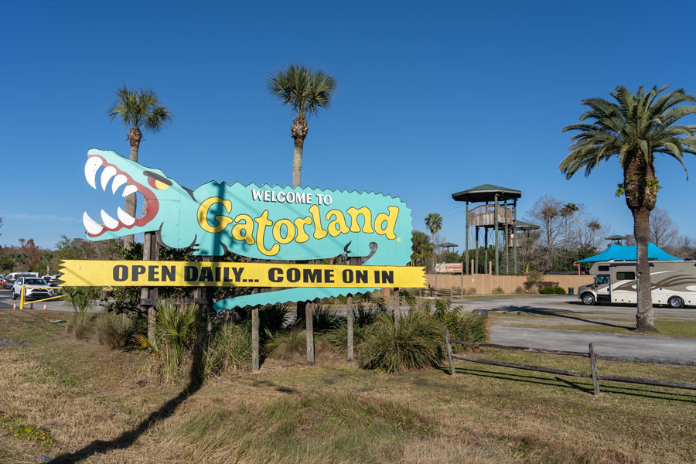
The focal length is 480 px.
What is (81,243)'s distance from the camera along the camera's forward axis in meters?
33.8

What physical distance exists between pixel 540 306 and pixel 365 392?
25463 millimetres

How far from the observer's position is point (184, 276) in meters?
10.6

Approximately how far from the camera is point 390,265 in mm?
12445

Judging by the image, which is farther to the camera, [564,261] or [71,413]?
[564,261]

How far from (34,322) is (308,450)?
16.5 meters

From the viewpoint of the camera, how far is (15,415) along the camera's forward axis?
22.4 ft

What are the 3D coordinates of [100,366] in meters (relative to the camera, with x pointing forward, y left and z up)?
(10.60, 5.42, -2.96)

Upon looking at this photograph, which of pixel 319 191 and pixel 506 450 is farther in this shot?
pixel 319 191

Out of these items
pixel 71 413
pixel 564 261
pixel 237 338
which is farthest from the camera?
pixel 564 261

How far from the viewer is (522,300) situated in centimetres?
3797

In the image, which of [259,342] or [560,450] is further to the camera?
[259,342]

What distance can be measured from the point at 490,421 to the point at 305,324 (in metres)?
6.41

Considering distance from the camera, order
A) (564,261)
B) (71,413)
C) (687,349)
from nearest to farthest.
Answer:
1. (71,413)
2. (687,349)
3. (564,261)

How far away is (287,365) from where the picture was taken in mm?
11461

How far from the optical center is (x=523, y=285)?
169ft

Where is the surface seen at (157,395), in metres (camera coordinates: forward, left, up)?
(8.44, 3.33, -2.86)

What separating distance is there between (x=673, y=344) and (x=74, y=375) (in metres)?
16.1

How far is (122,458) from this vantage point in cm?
550

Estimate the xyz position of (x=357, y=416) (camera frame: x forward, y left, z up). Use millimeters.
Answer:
(7457, -149, -2848)

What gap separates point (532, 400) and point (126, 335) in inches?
398

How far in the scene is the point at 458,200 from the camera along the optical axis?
55.1 m

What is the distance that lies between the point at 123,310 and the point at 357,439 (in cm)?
885
